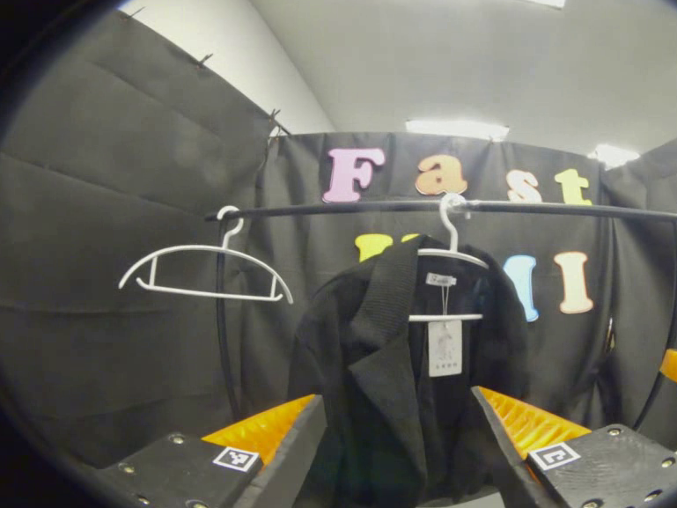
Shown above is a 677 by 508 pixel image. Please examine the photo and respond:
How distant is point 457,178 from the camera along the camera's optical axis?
121.4 cm

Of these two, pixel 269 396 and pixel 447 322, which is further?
pixel 269 396

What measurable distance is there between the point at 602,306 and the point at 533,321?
0.406 meters

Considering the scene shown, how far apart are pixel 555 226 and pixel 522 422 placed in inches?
52.64

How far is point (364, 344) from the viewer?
0.263 meters

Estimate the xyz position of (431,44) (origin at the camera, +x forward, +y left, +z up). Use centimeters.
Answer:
(136.8, -55.1, 169.7)

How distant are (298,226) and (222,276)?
83.8 cm

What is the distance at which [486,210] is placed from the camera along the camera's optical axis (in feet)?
1.194

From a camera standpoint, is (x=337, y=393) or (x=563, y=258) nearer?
(x=337, y=393)

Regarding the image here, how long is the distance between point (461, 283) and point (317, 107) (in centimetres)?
258.2

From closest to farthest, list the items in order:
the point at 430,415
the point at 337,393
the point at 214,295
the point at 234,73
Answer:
the point at 337,393, the point at 430,415, the point at 214,295, the point at 234,73

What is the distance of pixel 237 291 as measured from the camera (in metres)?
1.271

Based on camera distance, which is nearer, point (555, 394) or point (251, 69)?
point (555, 394)

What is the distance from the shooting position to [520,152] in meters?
1.144

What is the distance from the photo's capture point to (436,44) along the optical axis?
4.446 feet

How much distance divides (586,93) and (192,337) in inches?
125.99

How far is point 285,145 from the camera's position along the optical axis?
147.0cm

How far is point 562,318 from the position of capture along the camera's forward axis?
942 millimetres

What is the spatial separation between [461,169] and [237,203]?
1.108 meters

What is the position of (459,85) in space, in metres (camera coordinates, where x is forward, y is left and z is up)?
(1.821, -0.940, 1.648)

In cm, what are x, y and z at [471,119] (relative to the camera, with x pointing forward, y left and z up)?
(232.6, -129.1, 159.2)

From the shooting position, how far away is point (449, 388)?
35.1cm

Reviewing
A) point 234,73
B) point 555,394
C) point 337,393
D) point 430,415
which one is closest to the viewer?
point 337,393
